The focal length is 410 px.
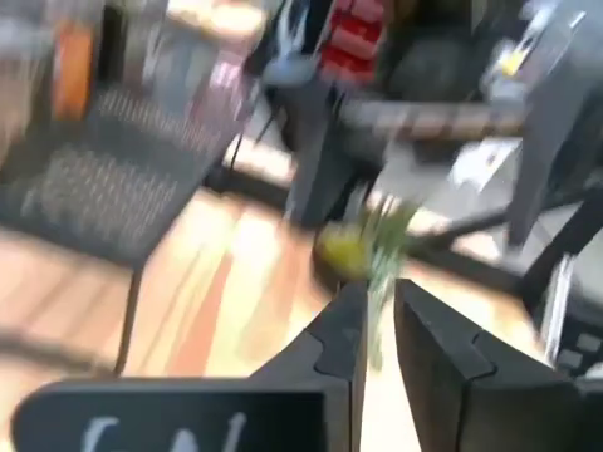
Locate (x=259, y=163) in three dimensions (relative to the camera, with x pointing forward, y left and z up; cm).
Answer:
(70.1, 6.9, 10.5)

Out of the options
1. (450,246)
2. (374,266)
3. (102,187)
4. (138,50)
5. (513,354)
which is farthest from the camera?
(450,246)

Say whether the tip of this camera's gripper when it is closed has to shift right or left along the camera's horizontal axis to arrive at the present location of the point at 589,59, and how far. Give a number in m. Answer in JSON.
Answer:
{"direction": "right", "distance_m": 0.093}

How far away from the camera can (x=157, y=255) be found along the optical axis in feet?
1.519

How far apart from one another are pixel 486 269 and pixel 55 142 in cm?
59.5

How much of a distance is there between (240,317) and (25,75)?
27.5 centimetres

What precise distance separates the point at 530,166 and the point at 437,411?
0.118 meters

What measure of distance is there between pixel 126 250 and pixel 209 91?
0.771 feet

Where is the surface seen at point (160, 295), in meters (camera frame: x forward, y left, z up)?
(0.418, 0.138, -0.069)

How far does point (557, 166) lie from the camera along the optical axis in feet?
0.557

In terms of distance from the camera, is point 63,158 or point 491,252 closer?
point 63,158

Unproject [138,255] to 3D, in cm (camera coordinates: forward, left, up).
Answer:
(26.2, 9.9, -1.8)

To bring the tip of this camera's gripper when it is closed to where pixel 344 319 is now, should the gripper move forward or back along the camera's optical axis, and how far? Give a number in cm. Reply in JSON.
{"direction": "back", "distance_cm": 2.9}

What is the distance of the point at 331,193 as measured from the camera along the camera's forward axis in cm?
19.8

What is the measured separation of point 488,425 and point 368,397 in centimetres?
37.9

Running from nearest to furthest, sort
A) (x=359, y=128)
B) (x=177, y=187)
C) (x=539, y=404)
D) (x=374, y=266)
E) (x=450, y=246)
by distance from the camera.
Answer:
(x=539, y=404), (x=359, y=128), (x=177, y=187), (x=374, y=266), (x=450, y=246)

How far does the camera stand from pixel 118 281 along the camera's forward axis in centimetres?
41.4

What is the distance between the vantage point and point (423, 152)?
8.63 inches

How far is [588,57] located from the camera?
15.1cm

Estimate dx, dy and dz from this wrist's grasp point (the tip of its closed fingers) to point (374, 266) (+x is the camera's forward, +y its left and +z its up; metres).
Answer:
(0.354, -0.063, -0.027)

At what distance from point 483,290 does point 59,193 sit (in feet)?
1.930

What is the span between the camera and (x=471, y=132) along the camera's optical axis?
19.4 cm

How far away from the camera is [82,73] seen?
331 mm

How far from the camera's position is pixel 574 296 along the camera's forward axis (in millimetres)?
690

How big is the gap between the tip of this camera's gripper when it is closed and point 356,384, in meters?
0.045

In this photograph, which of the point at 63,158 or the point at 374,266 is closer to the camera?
the point at 63,158

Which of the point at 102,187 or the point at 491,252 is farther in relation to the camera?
the point at 491,252
